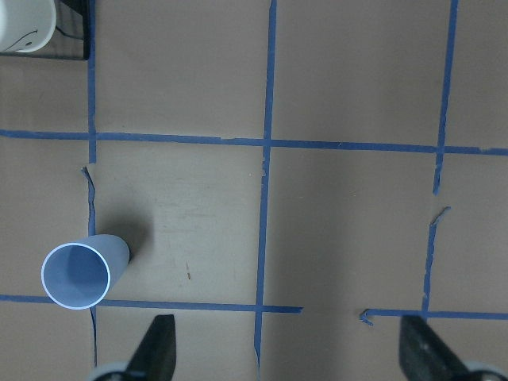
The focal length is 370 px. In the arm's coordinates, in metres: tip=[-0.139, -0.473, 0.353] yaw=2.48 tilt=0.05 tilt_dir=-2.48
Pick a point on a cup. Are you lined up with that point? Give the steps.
Cup: pixel (80, 270)
Where the gripper would land: (263, 217)
Gap right in the picture ~ -0.246 m
Gap up in the picture ~ -0.061 m
Picture right, in the arm's axes = (cos(yaw), sin(yaw)) = (cos(2.48), sin(2.48)) = (-0.789, 0.614)
Picture up, in the arm's axes = (-sin(yaw), cos(yaw)) = (-0.614, -0.789)
Move = gap right * picture right + gap up * picture up = -0.246 * (-0.789, 0.614) + (-0.061) * (-0.614, -0.789) = (0.232, -0.103) m
Goal = tip + move = (-0.139, -0.473) + (0.232, -0.103) = (0.093, -0.576) m
Length of the move = sqrt(0.232**2 + (-0.103)**2) = 0.254 m
Lined up (within 0.02 m)? 0.254 >= 0.02, so no
